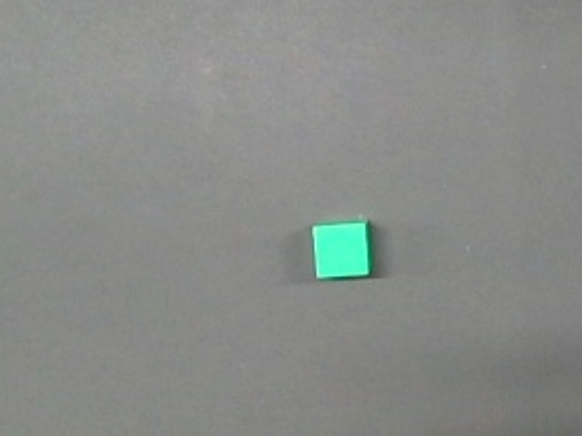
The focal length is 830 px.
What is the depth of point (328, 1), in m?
0.570
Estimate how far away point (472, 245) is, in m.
0.590
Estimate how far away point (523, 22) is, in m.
0.572
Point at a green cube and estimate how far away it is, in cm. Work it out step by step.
Position in the image: (340, 243)
Edge pixels: (315, 249), (370, 249)
Size in the image = 370 - 315 = 55 px
Actual size ~ 3.9 cm
Depth = focal length * actual size / size in the image = 830 * 3.9 / 55 = 58.9 cm
